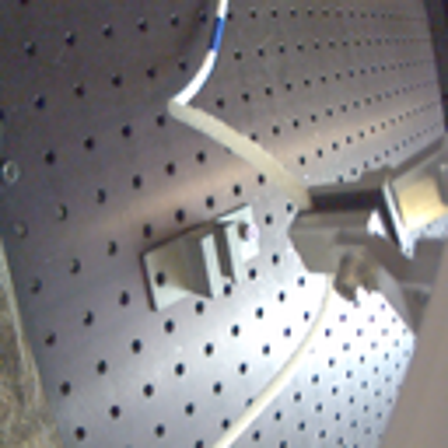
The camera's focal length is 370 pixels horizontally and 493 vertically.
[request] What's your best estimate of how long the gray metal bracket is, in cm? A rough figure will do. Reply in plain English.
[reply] Measured along its longest side, the gray metal bracket is about 8 centimetres.
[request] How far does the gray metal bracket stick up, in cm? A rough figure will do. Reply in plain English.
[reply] The gray metal bracket stands 3 centimetres high.
